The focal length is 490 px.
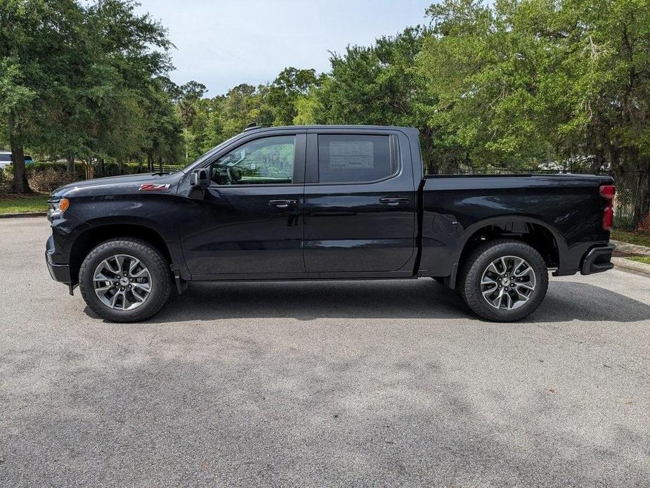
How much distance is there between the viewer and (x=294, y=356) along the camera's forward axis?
414cm

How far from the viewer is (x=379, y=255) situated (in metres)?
5.09

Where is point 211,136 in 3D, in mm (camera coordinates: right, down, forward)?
(-17810, -16981, 77438)

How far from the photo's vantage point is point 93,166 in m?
29.9

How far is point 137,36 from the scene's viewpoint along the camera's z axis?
27.7 metres

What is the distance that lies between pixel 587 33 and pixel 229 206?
361 inches

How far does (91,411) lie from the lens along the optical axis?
3195 mm

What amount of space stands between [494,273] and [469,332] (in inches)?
29.2

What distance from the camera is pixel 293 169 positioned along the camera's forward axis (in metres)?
5.05

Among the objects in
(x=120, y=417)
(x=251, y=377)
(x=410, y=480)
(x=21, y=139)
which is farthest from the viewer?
(x=21, y=139)

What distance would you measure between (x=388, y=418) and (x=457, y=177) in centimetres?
288

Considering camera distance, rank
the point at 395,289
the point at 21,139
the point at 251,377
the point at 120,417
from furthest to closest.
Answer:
1. the point at 21,139
2. the point at 395,289
3. the point at 251,377
4. the point at 120,417

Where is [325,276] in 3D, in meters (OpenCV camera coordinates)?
(0.01, 0.34, 5.13)

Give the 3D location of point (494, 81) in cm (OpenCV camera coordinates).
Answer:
(422, -405, 1226)

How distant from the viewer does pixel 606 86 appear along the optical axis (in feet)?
33.5

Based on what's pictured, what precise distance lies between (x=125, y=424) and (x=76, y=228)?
8.47 feet

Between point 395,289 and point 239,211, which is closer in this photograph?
point 239,211

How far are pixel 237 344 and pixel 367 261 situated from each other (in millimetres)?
1564

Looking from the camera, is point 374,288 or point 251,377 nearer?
point 251,377

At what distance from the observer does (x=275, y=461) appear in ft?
8.73

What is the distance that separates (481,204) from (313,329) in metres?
2.12

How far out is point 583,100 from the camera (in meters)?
10.0

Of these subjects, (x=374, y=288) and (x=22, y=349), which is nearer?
(x=22, y=349)
